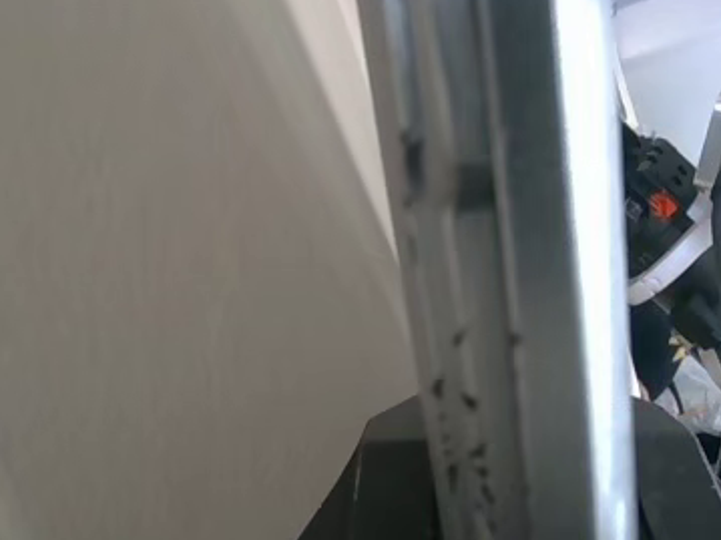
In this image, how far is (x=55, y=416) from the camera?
10.1 centimetres

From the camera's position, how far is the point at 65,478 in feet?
0.32

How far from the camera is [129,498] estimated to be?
0.10 metres

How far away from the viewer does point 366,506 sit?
65 millimetres

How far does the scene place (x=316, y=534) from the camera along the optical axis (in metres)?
0.07

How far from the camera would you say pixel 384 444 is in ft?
0.23

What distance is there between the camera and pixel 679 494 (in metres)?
0.06
